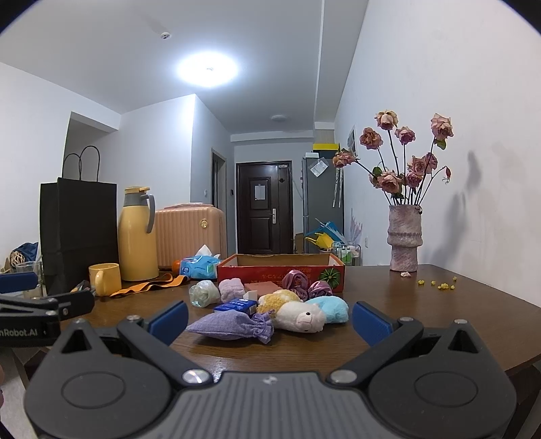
Relative to the camera, the point at [110, 62] sits at a depth of 1.77 m.
The distance from the camera to the point at [260, 166] is 5.10 m.
In this image, the depth of the point at [346, 212] is roughly 3.20 m.
The z-distance from the camera to the point at [55, 238] is 0.48 m.
The point at [458, 120] lies at a distance from the point at [260, 166] of about 4.72 m.
